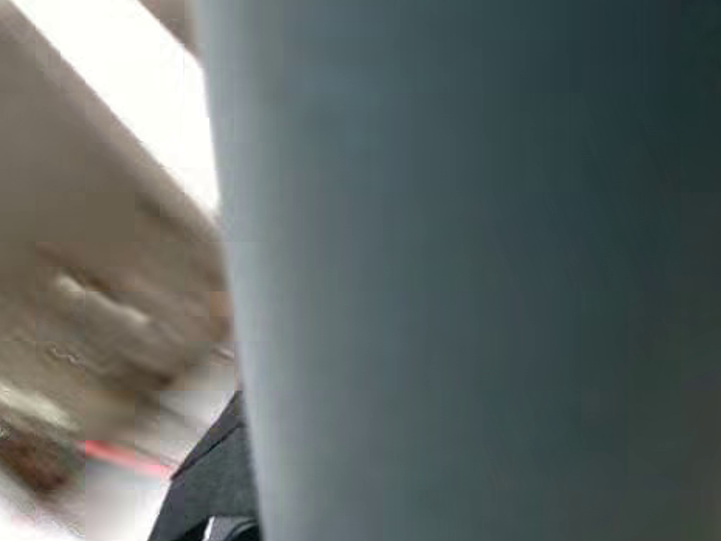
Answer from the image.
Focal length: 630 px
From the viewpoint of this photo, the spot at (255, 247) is 0.072 m away.
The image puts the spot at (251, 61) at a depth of 0.075 m.
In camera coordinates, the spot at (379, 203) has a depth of 0.064 m.
